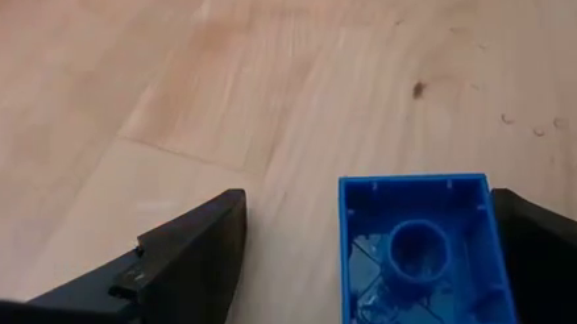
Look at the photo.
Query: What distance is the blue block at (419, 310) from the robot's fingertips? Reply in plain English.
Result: Measured from the fingertips, the blue block at (419, 310) is 3.7 cm away.
